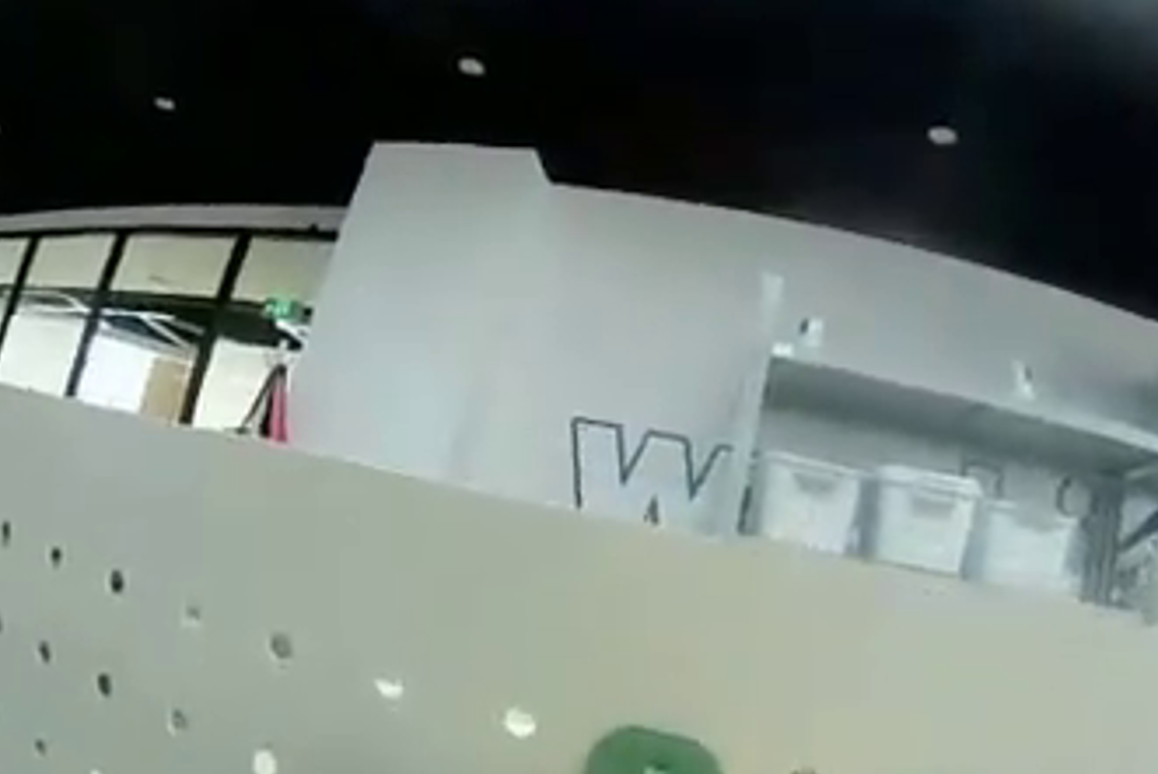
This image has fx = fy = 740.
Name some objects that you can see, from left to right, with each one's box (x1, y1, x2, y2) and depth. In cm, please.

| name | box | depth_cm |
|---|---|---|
| white storage bin | [752, 452, 864, 553] | 202.1 |
| white storage bin | [864, 466, 983, 574] | 194.1 |
| white storage bin | [966, 501, 1078, 595] | 192.3 |

